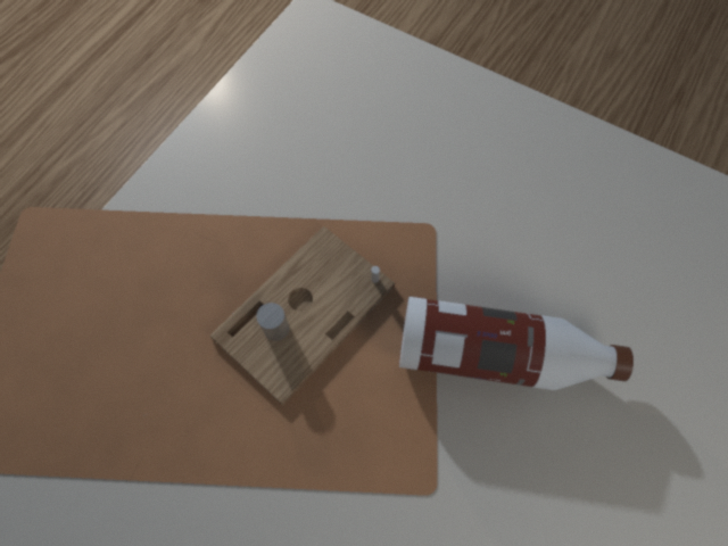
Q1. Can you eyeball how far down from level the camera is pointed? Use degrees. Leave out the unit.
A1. 66

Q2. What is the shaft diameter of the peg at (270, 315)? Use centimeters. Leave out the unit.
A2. 2.4

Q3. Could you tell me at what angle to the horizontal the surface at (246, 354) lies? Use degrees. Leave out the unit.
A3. 0

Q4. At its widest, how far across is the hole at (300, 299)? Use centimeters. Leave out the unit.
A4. 2.4

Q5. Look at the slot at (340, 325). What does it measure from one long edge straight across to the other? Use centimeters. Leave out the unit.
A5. 0.9

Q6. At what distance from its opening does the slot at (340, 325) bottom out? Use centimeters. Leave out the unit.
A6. 0.5

